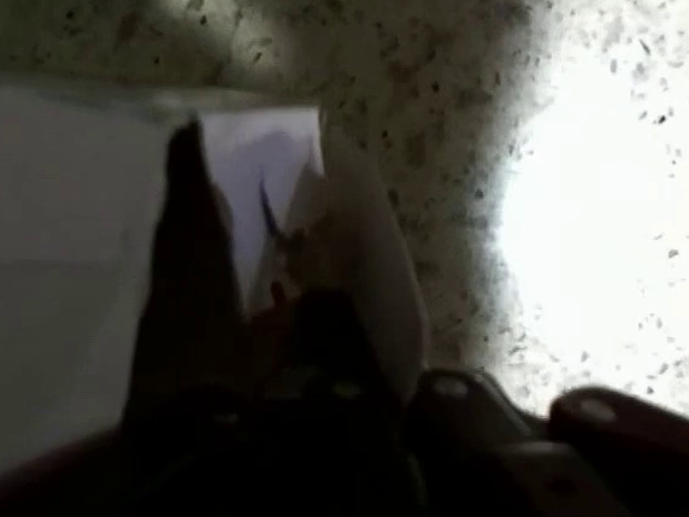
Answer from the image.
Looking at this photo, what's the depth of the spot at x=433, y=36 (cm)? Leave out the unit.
26.5

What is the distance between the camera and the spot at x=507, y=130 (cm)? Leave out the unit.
27.1

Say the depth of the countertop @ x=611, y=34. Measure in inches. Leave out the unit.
10.7

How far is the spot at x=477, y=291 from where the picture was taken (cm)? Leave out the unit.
27.6

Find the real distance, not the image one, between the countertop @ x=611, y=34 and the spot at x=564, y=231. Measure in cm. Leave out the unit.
5.8

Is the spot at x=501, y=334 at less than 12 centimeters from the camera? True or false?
false

